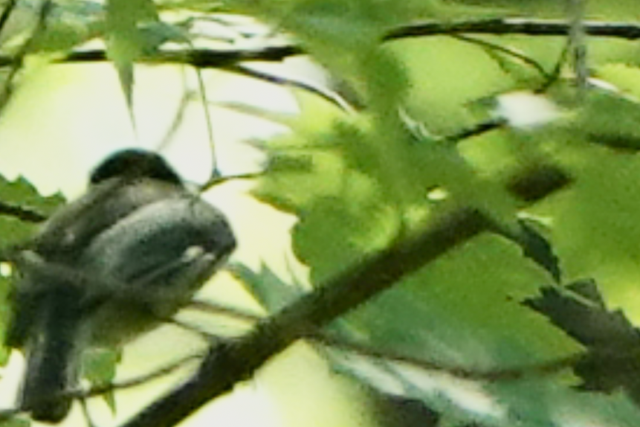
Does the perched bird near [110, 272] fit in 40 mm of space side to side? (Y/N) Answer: N
